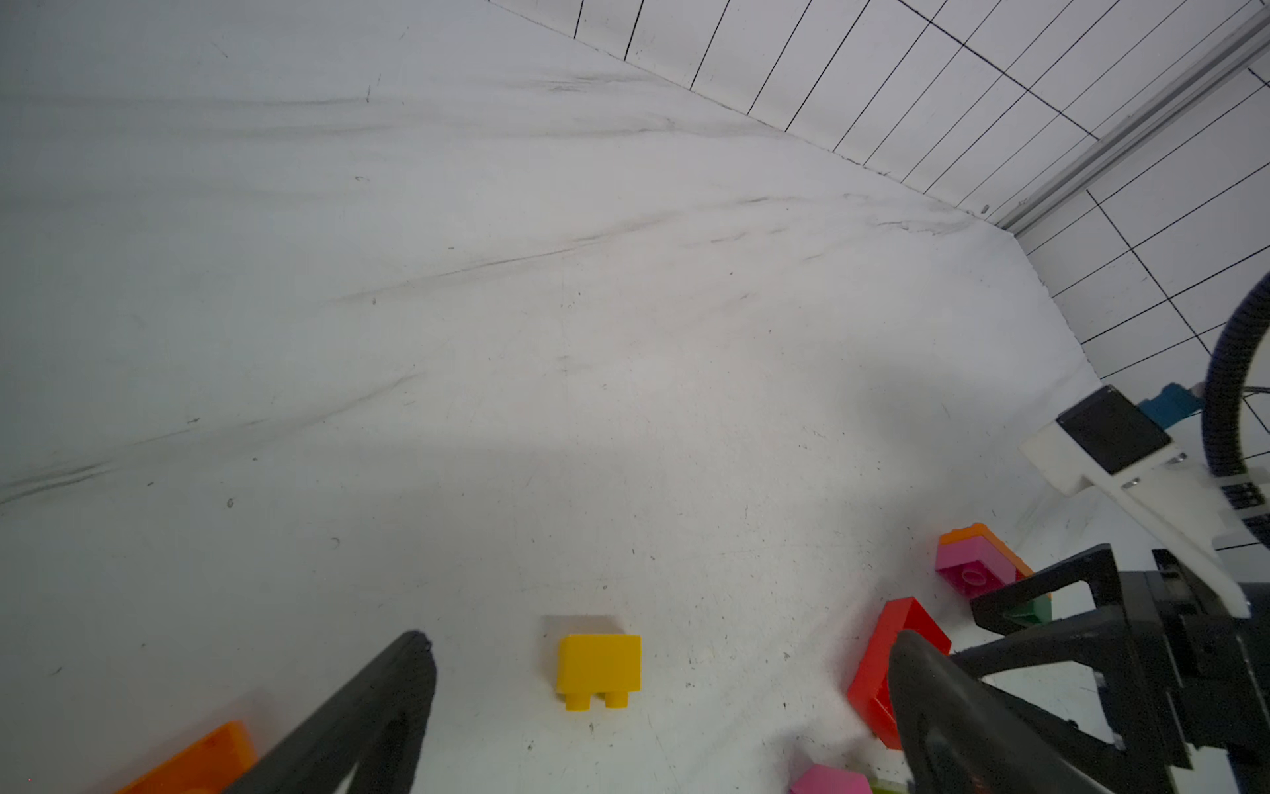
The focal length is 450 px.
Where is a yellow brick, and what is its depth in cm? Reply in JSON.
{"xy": [599, 667], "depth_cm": 17.6}
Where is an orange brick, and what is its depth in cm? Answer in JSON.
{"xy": [200, 759], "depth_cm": 12.5}
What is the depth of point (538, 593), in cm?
19.1
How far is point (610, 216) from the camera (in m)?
0.317
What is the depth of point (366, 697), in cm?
7.5
